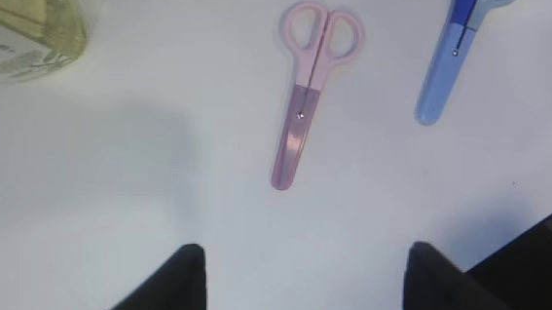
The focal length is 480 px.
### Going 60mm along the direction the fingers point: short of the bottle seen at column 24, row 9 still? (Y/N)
Y

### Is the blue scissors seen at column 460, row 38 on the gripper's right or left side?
right

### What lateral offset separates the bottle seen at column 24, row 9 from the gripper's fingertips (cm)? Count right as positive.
-12.5

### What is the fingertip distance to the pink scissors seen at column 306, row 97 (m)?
0.199

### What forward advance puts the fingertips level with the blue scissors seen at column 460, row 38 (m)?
0.220

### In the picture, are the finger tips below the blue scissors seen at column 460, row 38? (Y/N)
Y

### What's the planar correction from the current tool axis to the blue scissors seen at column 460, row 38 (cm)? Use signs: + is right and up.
(10.4, 2.8)

